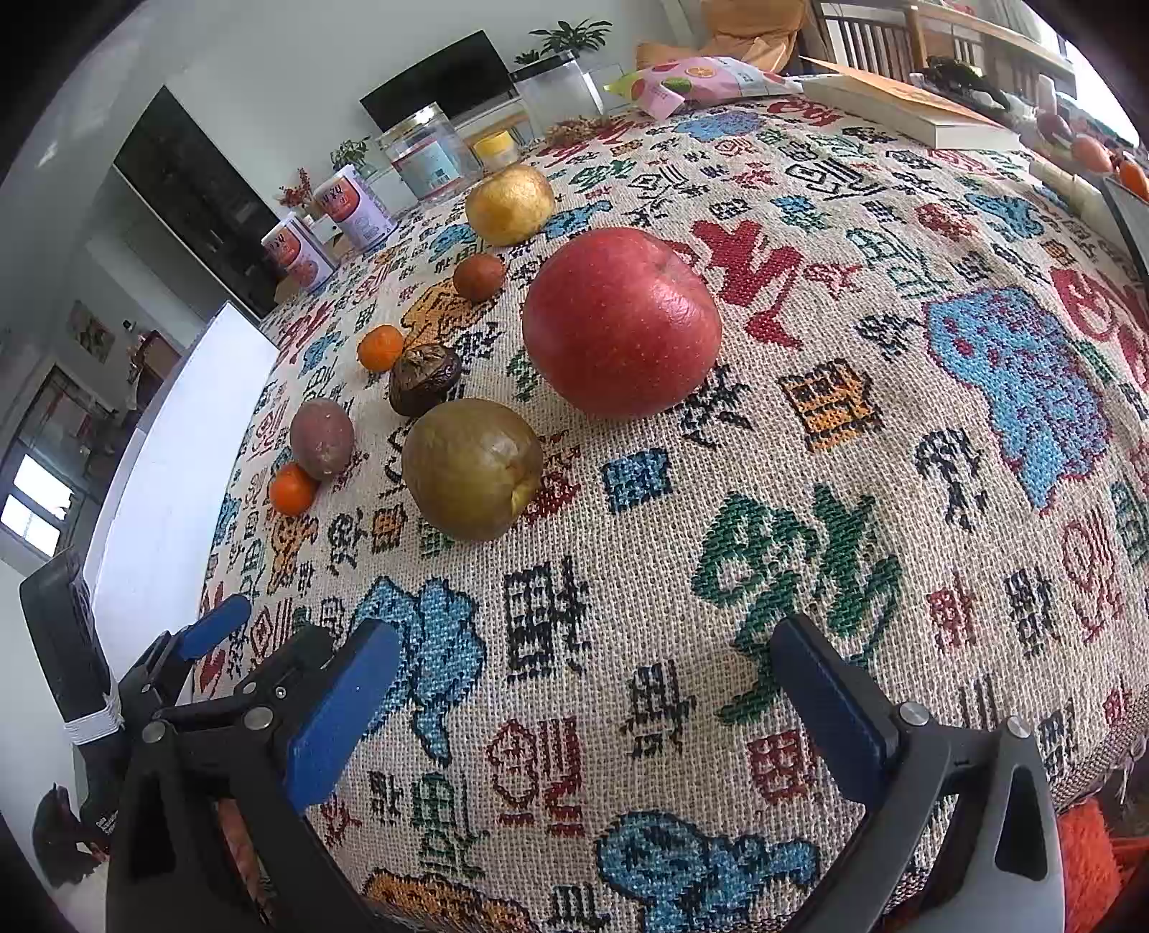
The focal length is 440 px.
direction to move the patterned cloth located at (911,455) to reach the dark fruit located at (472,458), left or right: left
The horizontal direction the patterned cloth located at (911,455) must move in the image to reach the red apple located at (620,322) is left.
